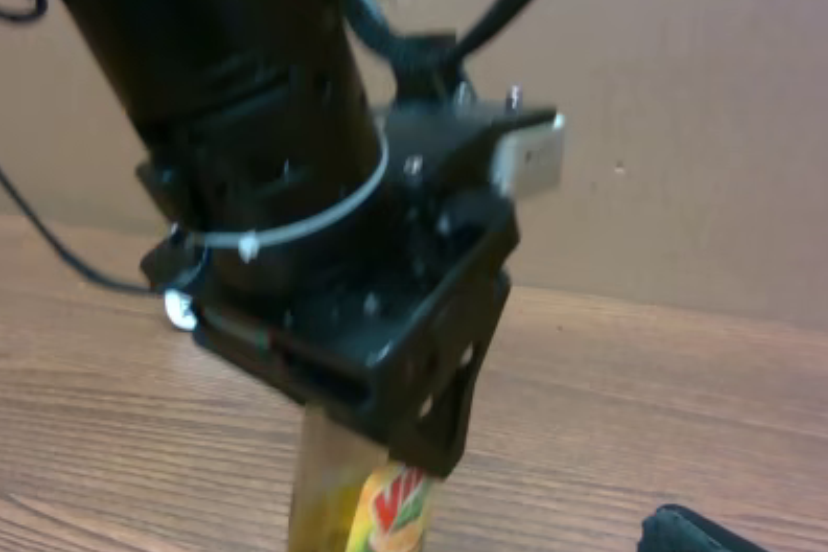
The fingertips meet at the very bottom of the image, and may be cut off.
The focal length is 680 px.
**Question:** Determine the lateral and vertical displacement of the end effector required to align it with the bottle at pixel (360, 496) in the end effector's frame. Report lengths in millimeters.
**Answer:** 14 millimeters to the right, then 88 millimeters down.

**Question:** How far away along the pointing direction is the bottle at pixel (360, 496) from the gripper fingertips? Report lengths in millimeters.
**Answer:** 107 millimeters.

